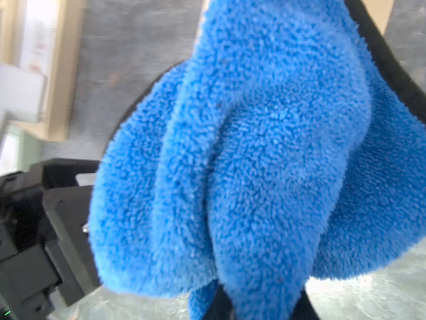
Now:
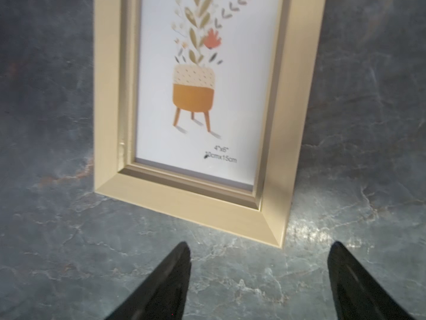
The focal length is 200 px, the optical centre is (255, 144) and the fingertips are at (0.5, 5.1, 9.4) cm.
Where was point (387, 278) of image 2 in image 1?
[399, 297]
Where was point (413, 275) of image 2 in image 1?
[423, 299]
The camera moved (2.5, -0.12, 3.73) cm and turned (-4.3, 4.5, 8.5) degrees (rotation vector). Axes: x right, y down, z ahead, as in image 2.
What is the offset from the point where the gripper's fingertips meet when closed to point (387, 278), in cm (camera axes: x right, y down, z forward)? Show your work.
Match in image 1: (399, 297)
Lens distortion: small
Corrected for the turn = (399, 297) rotated by (4.3, -4.5, -8.5) degrees = (388, 248)
Parallax in y = 248 − 278 = -30 px
Pixels from centre = 248 − 144 = 104 px
Depth = (focal length × move down − pixels from centre × move ahead) ÷ parallax = (200 × (-0.12) − 104 × 3.73) ÷ (-30) = (-24 − 387.92) ÷ (-30) = -411.92 ÷ (-30) = 13.7 cm
Right of the camera ≈ 9.1 cm
Down from the camera ≈ 8.6 cm
Offset = (right, down, depth) − fingertips = (9.1, 8.6, 13.7) − (0.5, 5.1, 9.4) = (8.6, 3.5, 4.3) cm
Between the fingers? no
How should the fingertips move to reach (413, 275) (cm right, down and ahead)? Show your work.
Match in image 1: (423, 299)
Lens distortion: small, but non-square pixels can throw off triangulation
Depth ≈ 12.4 cm
Right of the camera ≈ 9.9 cm
Down from the camera ≈ 7.6 cm
Offset = (right, down, depth) − fingertips = (9.9, 7.6, 12.4) − (0.5, 5.1, 9.4) = (9.4, 2.5, 3.0) cm
Between the fingers? no
